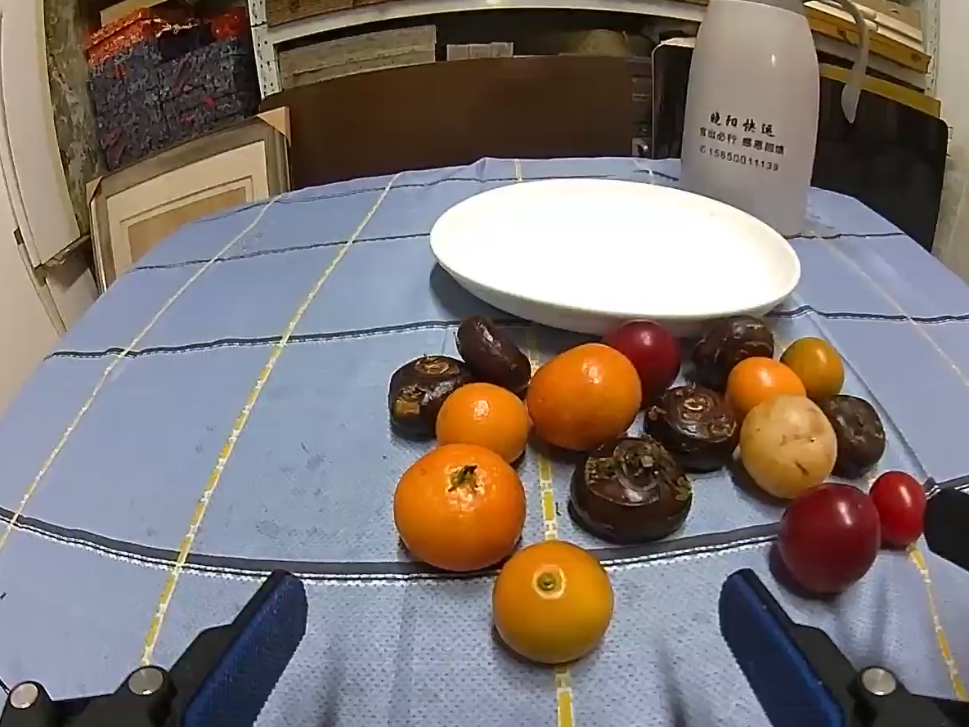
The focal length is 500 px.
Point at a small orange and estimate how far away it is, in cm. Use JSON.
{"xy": [554, 601], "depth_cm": 13.0}
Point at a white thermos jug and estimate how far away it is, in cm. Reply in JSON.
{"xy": [752, 90], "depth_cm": 32.9}
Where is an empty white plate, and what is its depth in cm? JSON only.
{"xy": [613, 253], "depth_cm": 35.7}
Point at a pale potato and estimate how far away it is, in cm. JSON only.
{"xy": [787, 443], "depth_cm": 17.3}
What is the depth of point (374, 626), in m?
0.16
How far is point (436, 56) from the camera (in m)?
0.95
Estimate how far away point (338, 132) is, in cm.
98.2
